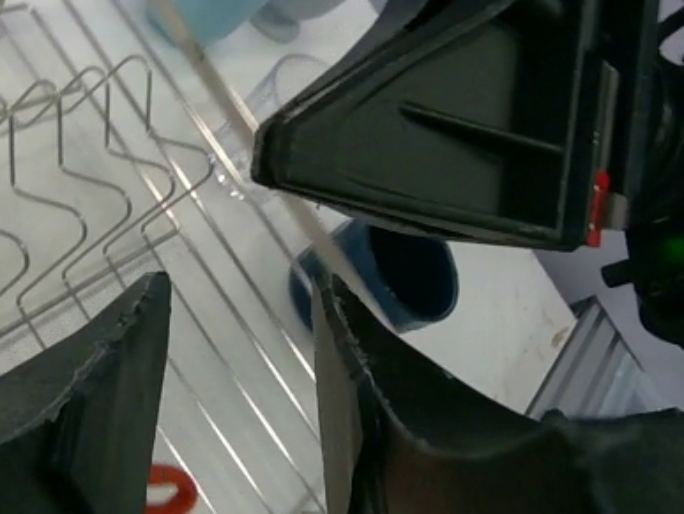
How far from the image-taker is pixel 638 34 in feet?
0.618

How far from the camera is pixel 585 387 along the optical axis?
0.730 m

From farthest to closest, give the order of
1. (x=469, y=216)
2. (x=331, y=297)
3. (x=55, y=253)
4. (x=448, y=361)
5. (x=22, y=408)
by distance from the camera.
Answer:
(x=448, y=361), (x=55, y=253), (x=469, y=216), (x=331, y=297), (x=22, y=408)

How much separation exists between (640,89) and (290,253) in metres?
0.331

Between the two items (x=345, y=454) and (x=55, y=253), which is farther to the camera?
(x=55, y=253)

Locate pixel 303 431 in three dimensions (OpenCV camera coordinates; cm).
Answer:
(-2.6, 11.4, 46.1)

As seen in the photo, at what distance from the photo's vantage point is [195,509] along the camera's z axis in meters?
0.386

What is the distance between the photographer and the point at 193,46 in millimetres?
382

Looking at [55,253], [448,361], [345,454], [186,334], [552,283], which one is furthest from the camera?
[552,283]

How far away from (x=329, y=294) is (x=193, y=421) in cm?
29.5

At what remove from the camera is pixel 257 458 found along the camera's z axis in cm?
42.7

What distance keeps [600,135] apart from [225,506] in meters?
0.311

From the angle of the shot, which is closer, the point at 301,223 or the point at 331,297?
the point at 331,297

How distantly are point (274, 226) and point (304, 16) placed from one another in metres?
0.206

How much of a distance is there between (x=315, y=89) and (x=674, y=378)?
77.8 centimetres

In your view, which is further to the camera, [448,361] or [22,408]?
[448,361]

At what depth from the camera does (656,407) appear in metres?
0.820

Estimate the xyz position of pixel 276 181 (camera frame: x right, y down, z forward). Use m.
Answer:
(-0.013, -0.015, 0.138)

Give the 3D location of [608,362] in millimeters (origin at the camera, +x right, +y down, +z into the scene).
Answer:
(286, 113, 784)

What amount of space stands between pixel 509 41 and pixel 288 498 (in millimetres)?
335

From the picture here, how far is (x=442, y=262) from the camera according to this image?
50.6 centimetres

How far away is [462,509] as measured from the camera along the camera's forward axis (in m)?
0.054

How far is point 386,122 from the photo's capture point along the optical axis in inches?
6.10
